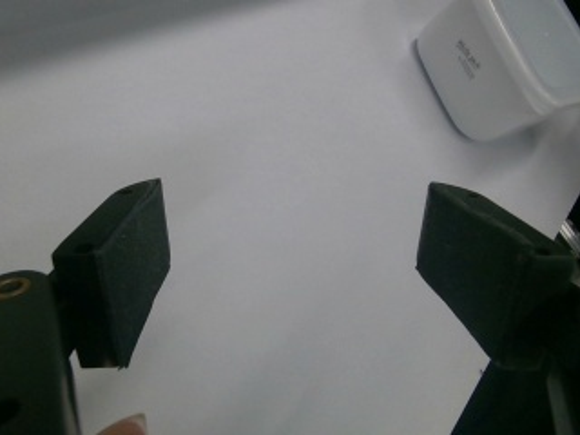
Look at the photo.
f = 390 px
How far apart are the surface at (388, 87) and the surface at (229, 149) in real space, point to point? 14.8 cm
Report the point-to-point distance between the surface at (84, 38) and the surface at (216, 234). 11.4 cm
Please tell me the depth of the surface at (229, 149) as seen from the camera. 20.4 cm
